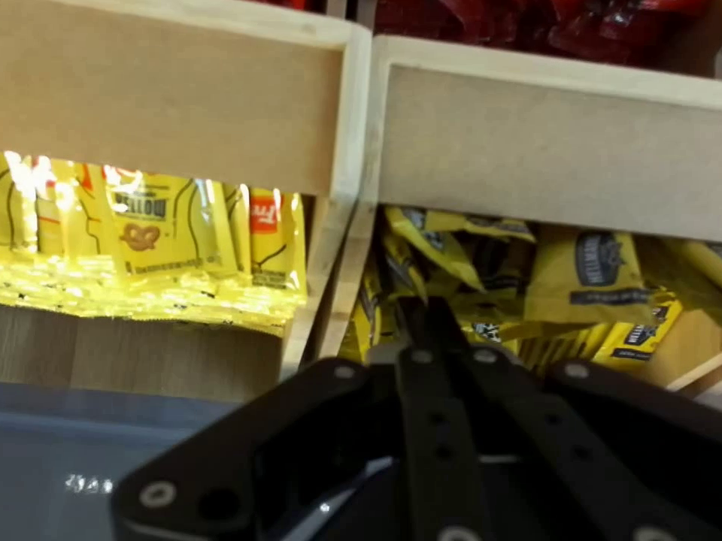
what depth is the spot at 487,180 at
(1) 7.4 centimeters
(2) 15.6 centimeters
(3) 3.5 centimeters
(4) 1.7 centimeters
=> 2
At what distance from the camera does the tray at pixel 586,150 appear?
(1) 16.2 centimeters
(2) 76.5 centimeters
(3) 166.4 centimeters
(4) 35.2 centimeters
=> 1
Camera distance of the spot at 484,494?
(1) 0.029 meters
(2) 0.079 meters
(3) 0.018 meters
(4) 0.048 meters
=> 2
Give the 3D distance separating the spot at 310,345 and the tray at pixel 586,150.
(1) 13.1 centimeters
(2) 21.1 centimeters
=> 1
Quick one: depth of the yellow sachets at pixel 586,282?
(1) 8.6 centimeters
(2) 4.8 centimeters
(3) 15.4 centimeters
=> 3
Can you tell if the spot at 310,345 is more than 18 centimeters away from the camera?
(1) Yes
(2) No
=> 1
